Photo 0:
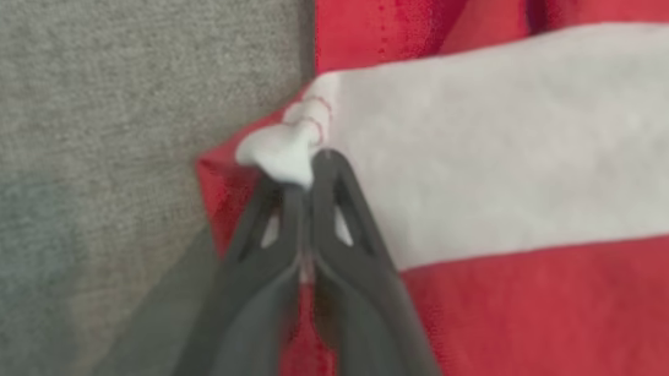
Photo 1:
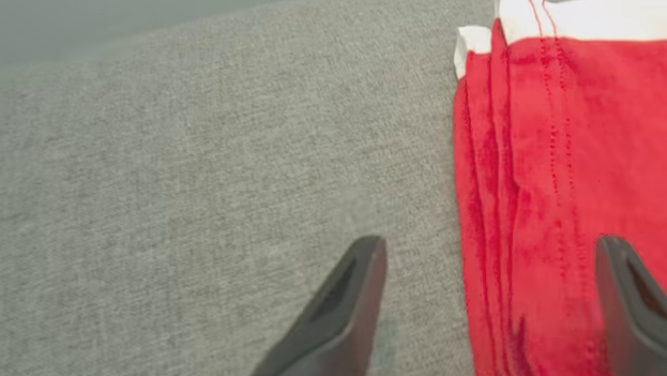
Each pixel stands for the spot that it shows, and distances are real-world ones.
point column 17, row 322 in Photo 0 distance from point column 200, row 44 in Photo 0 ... 5.5cm
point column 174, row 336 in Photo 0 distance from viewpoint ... 10.1cm
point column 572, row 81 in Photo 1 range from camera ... 15.2cm
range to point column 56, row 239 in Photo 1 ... 16.9cm
